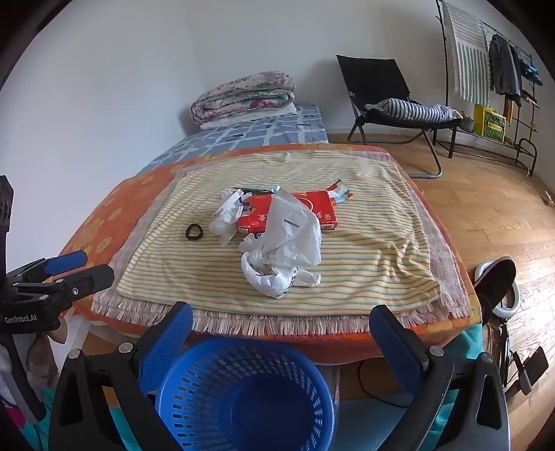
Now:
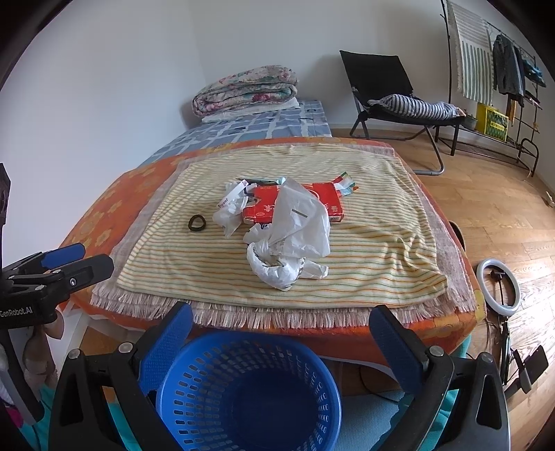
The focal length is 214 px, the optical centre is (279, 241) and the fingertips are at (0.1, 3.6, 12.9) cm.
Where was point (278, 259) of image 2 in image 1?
[271, 268]
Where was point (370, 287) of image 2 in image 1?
[362, 295]
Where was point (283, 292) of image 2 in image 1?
[277, 300]
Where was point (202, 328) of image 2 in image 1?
[198, 335]
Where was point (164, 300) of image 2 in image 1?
[162, 307]
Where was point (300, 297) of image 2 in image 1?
[293, 304]
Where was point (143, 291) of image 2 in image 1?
[142, 298]
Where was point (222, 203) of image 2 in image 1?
[218, 212]
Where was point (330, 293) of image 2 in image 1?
[322, 301]
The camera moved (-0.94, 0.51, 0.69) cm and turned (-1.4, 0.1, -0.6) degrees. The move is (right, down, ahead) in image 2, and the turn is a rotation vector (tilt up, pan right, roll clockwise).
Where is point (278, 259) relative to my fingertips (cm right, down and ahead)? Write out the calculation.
Match in image 1: (271, 268)
Lens distortion: small
Without the rotation = (271, 268) rotated by (1.4, -0.1, 0.6) degrees = (270, 263)
Shift in x = 270 - 278 = -8 px, too small to triangulate
Depth ≈ 24.8 cm
Right of the camera = (x - centre x) * depth / focal length = (278 - 279) * 24.8 / 214 = -0.1 cm
Down from the camera = (y - centre y) * depth / focal length = (259 - 241) * 24.8 / 214 = 2.1 cm
Offset = (right, down, depth) - fingertips = (-0.1, 2.1, 24.8) - (0.1, 3.6, 12.9) = (-0.2, -1.5, 11.9) cm
Between the fingers? no
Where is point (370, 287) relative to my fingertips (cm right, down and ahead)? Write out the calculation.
Match in image 1: (362, 295)
Lens distortion: small
Without the rotation = (362, 295) rotated by (1.4, -0.1, 0.6) degrees = (361, 290)
Shift in x = 361 - 370 = -9 px, too small to triangulate
Depth ≈ 24.4 cm
Right of the camera ≈ 11.3 cm
Down from the camera ≈ 5.7 cm
Offset = (right, down, depth) - fingertips = (11.3, 5.7, 24.4) - (0.1, 3.6, 12.9) = (11.2, 2.1, 11.5) cm
Between the fingers? no
